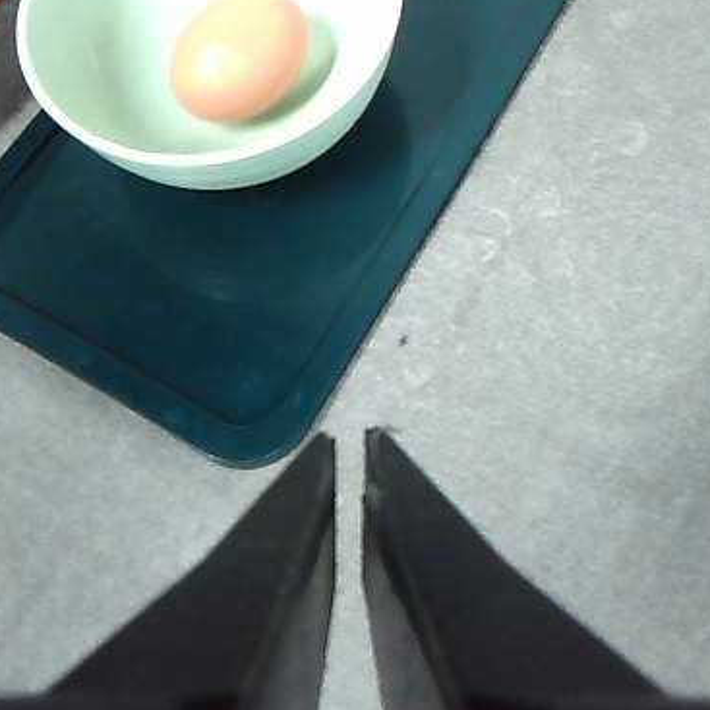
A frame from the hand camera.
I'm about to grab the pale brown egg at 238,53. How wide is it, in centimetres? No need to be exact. around 6 centimetres
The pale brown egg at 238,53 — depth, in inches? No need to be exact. around 12 inches
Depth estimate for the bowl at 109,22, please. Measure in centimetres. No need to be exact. around 33 centimetres
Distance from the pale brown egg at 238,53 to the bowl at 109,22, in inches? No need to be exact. around 2 inches
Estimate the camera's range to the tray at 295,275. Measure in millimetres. around 319 millimetres
